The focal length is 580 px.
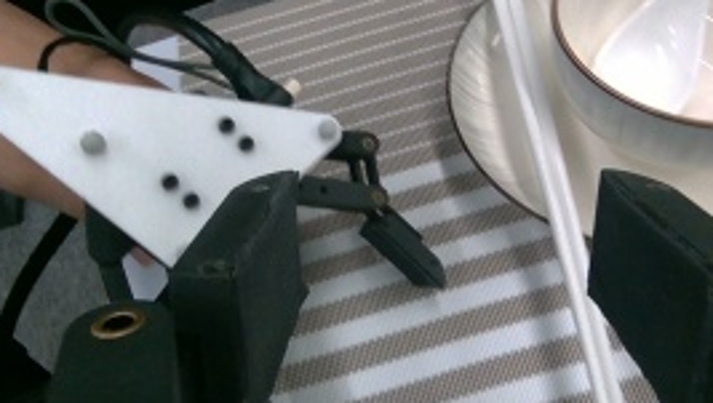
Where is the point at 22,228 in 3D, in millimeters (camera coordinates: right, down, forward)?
(-684, 54, 1244)

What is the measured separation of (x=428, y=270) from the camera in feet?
0.786

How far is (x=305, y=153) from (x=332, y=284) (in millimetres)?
117

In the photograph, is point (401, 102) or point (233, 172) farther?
point (401, 102)

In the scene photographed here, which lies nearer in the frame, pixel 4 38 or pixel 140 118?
pixel 140 118

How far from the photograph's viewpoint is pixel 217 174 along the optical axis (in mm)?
160

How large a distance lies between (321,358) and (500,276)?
3.37 inches

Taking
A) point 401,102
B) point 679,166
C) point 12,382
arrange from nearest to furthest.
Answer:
point 679,166 < point 401,102 < point 12,382

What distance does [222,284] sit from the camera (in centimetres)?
6.9

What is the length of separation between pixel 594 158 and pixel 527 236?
0.049 metres

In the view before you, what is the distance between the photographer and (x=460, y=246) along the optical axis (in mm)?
265

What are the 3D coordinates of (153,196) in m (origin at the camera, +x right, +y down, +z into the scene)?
(-0.052, -0.002, 0.155)

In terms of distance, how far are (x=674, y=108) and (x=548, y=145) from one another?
0.201 ft

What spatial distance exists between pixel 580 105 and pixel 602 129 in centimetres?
1.3

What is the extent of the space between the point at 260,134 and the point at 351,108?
163 mm

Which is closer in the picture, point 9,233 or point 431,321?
point 431,321

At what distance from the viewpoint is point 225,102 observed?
0.522 ft

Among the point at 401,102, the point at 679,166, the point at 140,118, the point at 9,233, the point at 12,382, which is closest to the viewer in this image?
the point at 140,118

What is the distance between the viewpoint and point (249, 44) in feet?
1.190

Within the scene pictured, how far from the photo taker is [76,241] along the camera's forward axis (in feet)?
3.887

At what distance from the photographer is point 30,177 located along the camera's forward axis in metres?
0.226

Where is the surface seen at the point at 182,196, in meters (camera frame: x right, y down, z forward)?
(-0.046, -0.002, 0.157)

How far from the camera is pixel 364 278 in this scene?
268 mm
